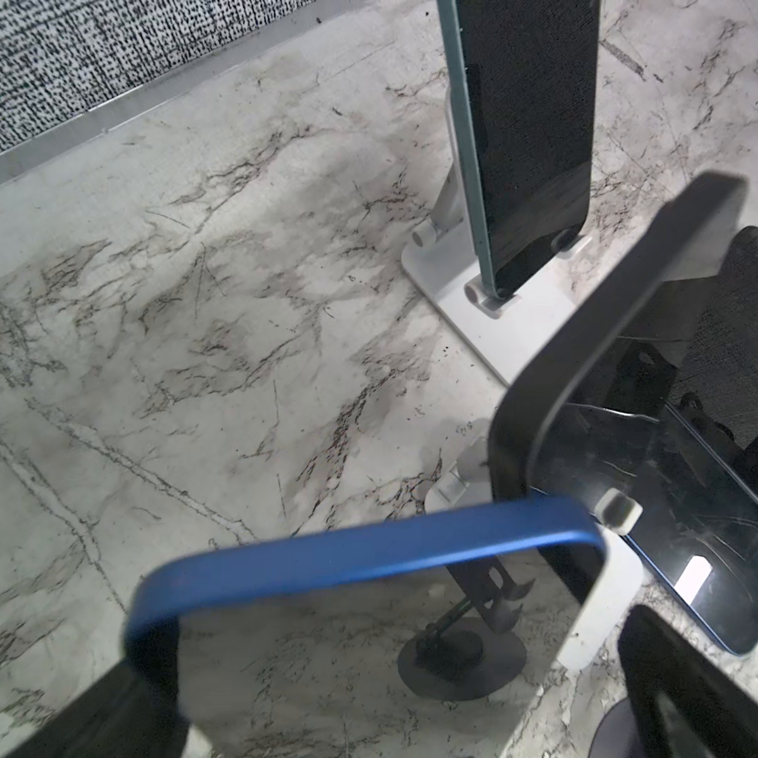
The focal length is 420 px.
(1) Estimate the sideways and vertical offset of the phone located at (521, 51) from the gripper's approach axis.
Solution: right by 4.0 cm and up by 11.9 cm
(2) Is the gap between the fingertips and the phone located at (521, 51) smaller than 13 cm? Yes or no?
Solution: no
